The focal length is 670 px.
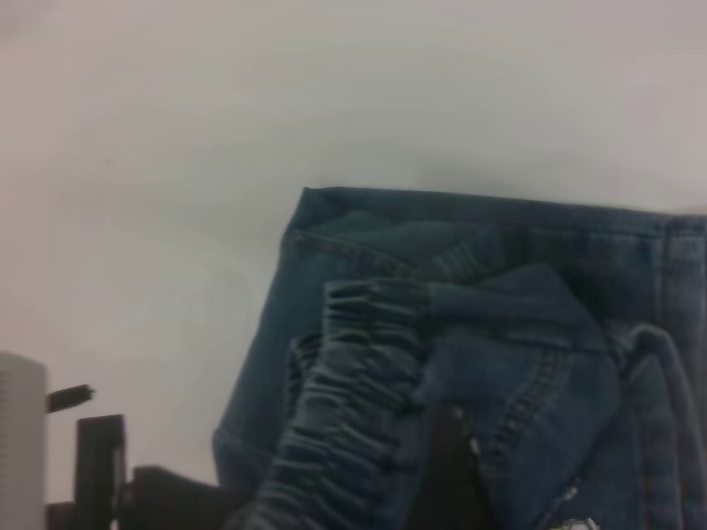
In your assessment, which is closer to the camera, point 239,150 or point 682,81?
point 682,81

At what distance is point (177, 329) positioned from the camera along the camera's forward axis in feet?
1.675

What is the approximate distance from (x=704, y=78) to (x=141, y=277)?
414mm

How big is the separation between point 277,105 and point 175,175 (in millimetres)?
113

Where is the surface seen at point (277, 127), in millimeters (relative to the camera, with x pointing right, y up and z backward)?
(-48, 99, -463)

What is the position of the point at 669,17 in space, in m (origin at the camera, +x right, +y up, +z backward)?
(0.147, 0.116, -0.309)

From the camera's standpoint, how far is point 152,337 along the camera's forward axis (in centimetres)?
52.9

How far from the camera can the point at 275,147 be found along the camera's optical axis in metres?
0.463

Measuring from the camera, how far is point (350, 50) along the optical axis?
43.0cm

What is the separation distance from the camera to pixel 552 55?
1.115 feet

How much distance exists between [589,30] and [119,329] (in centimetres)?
41.5

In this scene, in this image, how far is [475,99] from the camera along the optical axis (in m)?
0.366

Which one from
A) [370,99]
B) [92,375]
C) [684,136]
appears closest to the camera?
[684,136]

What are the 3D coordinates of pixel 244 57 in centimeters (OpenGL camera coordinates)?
(-7.5, 15.5, -49.1)

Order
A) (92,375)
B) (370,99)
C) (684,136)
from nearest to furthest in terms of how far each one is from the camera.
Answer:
(684,136) → (370,99) → (92,375)

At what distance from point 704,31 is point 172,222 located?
37.5cm

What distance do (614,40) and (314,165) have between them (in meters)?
0.194

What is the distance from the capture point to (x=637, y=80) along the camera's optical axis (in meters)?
0.313

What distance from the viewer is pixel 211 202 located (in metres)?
0.497

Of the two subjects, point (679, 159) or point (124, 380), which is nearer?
point (679, 159)

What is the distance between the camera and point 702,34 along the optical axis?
0.977 ft

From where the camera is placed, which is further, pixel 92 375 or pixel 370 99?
pixel 92 375

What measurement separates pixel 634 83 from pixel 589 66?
0.024m
